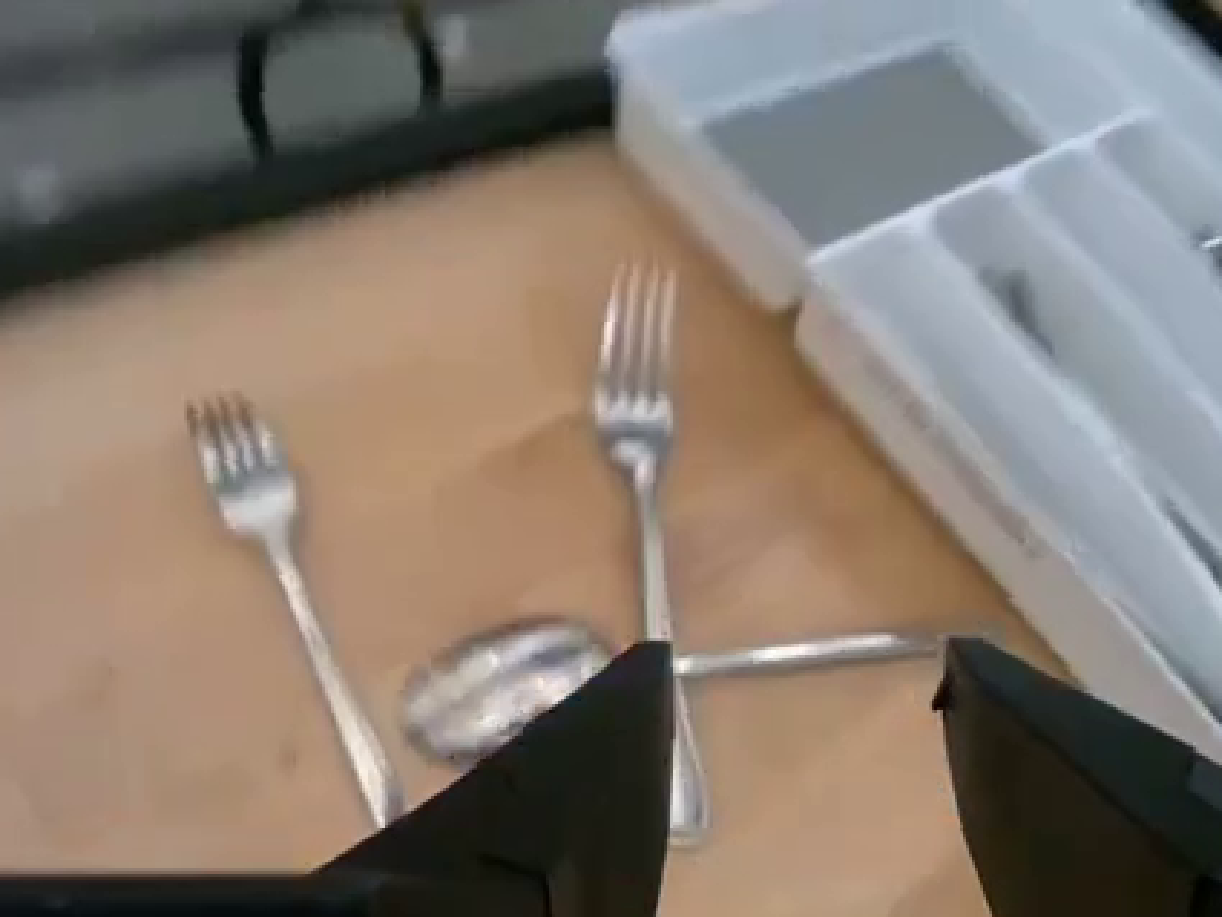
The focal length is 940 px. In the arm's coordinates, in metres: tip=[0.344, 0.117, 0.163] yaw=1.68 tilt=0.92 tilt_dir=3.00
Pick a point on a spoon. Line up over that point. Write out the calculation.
Spoon: at (507, 682)
Where the gripper would land: (555, 903)
Offset right in the picture ≈ -0.020 m
Offset up in the picture ≈ 0.057 m
Picture right, in the arm's axes = (cos(yaw), sin(yaw)) = (cos(1.68), sin(1.68)) = (-0.109, 0.994)
Picture up, in the arm's axes = (-sin(yaw), cos(yaw)) = (-0.994, -0.109)
Move = offset right · picture right + offset up · picture up = -0.020 · (-0.109, 0.994) + 0.057 · (-0.994, -0.109) = (-0.054, -0.026) m
Target = tip + move = (0.344, 0.117) + (-0.054, -0.026) = (0.290, 0.091) m
Length of the move = √((-0.054)² + (-0.026)²) = 0.060 m
Lined up already (within 0.02 m)? 0.060 ≥ 0.02, so no
